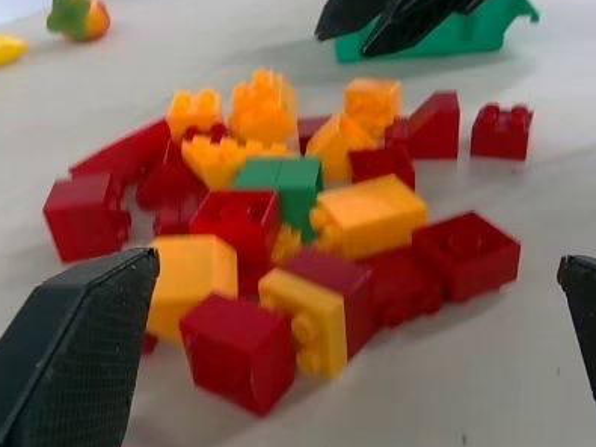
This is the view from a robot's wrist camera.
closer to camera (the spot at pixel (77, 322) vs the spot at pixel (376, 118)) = The spot at pixel (77, 322)
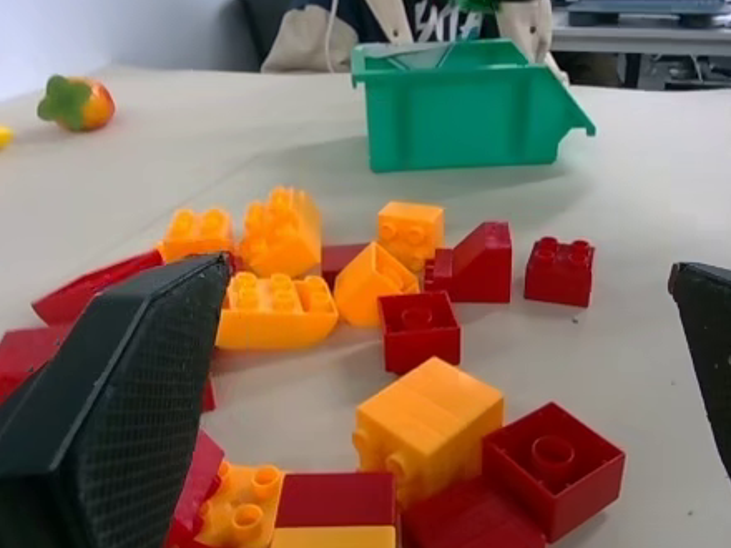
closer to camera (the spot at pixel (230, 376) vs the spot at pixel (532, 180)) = The spot at pixel (230, 376)
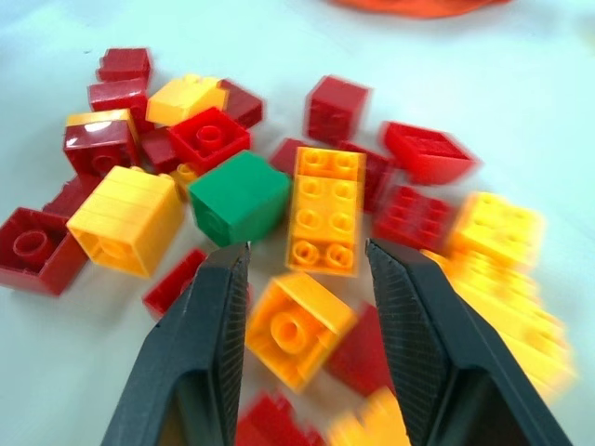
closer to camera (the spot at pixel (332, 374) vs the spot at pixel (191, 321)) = The spot at pixel (191, 321)
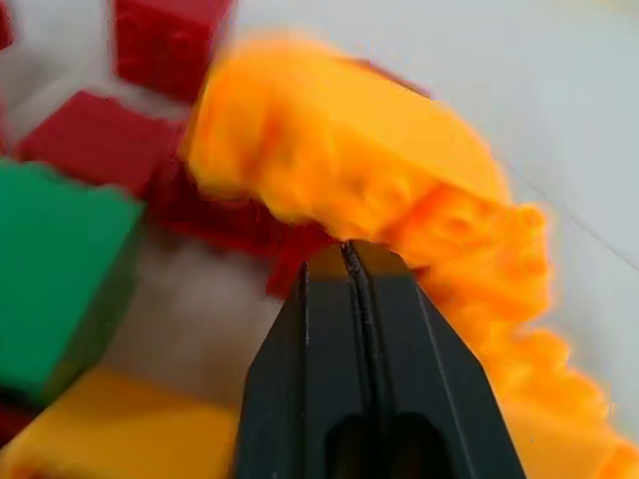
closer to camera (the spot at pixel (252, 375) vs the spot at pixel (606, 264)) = The spot at pixel (252, 375)
